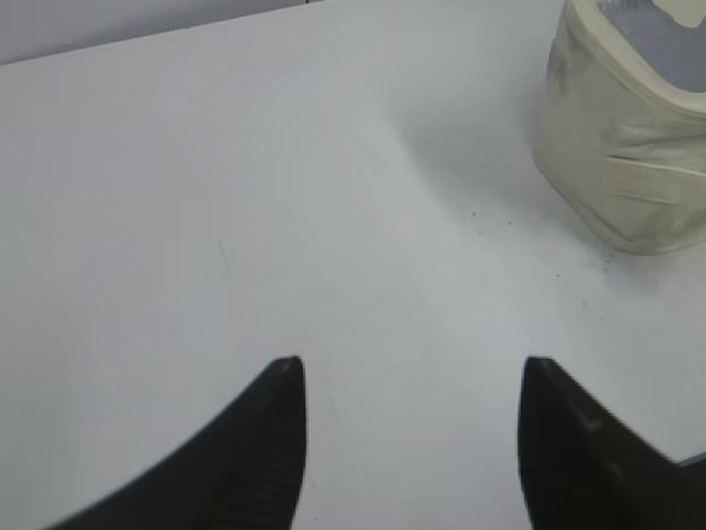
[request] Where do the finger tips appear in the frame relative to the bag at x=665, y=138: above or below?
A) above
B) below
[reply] B)
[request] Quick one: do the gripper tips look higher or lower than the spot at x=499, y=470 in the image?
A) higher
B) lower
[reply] A)
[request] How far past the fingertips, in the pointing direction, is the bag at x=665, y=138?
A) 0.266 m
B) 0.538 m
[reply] A)
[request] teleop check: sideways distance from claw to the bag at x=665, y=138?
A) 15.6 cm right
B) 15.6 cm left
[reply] A)
